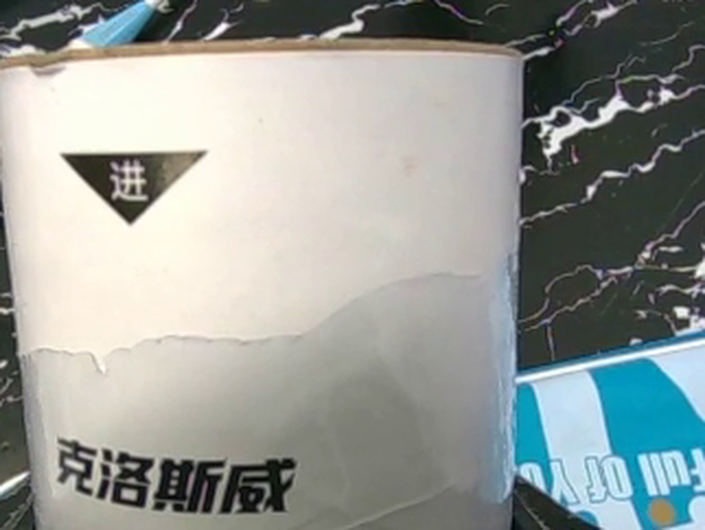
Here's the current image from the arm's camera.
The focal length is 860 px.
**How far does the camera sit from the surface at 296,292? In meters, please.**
0.074

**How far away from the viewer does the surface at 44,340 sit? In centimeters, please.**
8.2

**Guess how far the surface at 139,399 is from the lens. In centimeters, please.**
7.6

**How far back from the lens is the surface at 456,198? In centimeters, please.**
8.2

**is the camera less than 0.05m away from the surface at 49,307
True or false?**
False.

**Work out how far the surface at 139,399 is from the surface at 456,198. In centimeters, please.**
3.5

